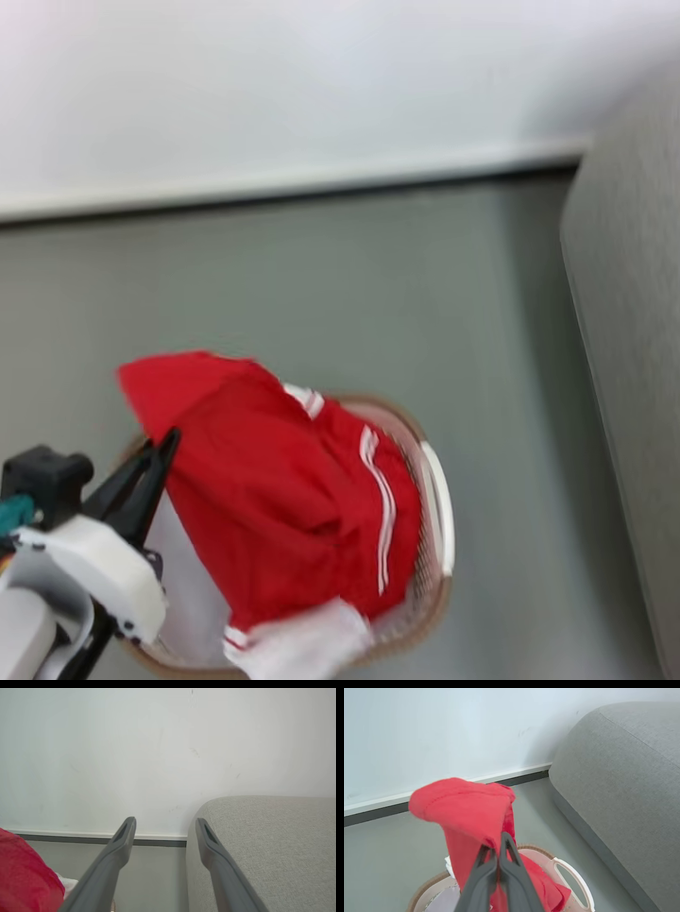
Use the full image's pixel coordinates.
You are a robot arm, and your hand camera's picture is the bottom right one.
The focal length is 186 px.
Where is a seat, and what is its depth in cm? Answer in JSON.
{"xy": [649, 792], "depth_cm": 35.9}
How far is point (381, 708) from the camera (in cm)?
35.8
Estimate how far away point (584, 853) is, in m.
0.585
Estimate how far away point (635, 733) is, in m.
0.383
